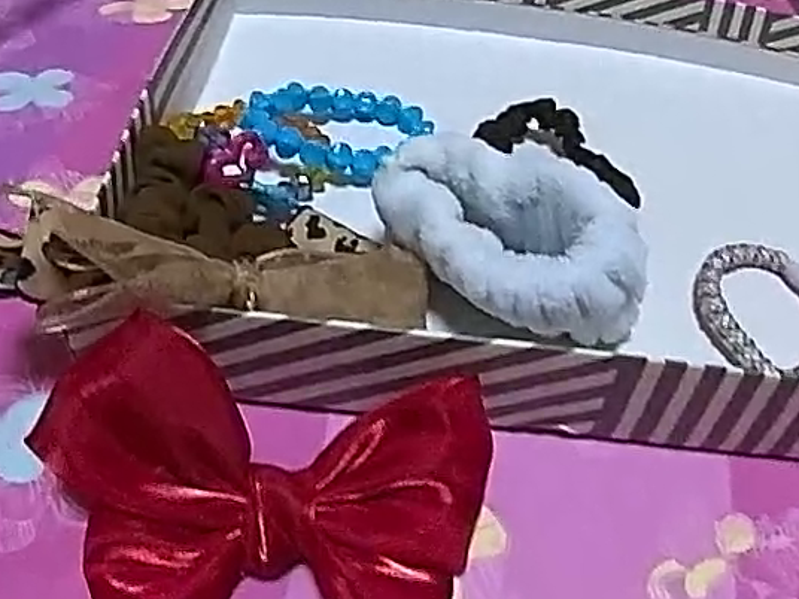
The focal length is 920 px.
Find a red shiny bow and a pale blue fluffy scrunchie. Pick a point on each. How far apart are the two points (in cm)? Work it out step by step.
Red shiny bow: at (285, 507), depth ≈ 21.6 cm
Pale blue fluffy scrunchie: at (516, 239), depth ≈ 25.8 cm
Difference across the image ≈ 9.8 cm
Depth difference = 25.8 - 21.6 = 4.2 cm
Distance = sqrt(difference across the image^2 + depth difference^2) = sqrt(9.8^2 + 4.2^2) = 10.7 cm
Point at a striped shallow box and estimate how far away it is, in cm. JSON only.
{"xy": [635, 406], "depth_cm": 23.4}
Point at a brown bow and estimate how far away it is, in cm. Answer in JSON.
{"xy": [158, 283], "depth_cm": 21.9}
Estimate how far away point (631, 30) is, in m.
0.37
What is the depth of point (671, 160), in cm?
33.2
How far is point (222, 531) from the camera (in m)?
0.22
